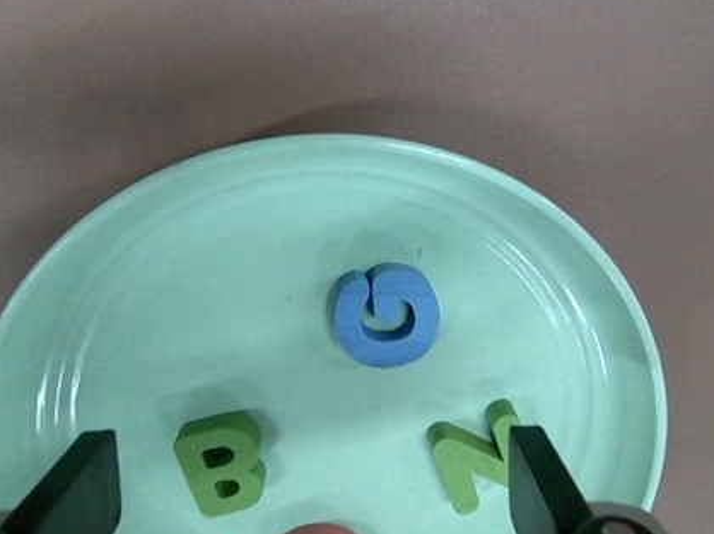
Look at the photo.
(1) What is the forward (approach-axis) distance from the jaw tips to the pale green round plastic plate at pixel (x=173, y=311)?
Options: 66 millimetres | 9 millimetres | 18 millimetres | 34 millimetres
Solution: 34 millimetres
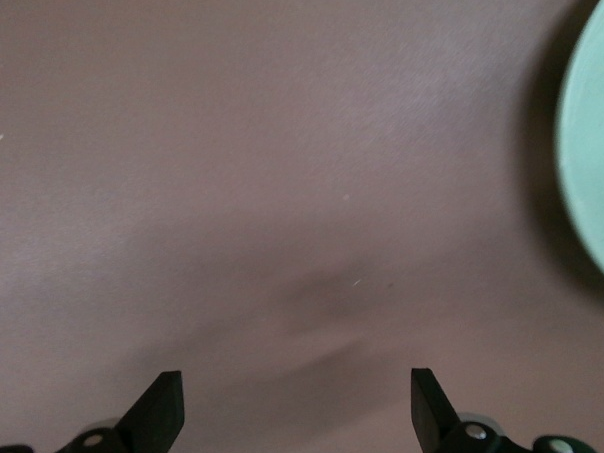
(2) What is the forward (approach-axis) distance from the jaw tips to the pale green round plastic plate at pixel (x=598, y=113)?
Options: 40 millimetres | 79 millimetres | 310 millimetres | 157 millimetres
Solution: 40 millimetres
